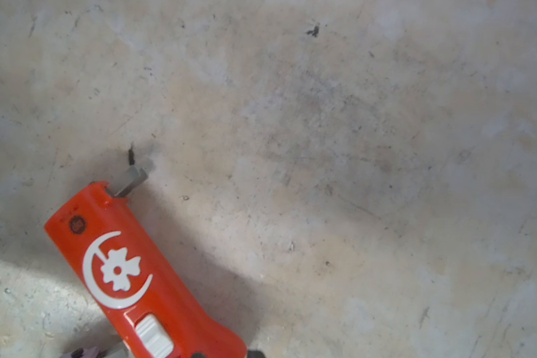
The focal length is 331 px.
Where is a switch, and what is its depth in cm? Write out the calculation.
Position in the image: (153, 335)
Edges: (141, 320), (167, 356)
Size in the image = sqrt((167 - 141)^2 + (356 - 320)^2) = 44 px
Actual size ≈ 1.8 cm
Distance from the camera = focal length * actual size / size in the image = 331 * 1.8 / 44 = 13.5 cm
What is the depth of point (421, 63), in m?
0.160
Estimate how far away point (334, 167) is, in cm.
16.6
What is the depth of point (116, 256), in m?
0.143
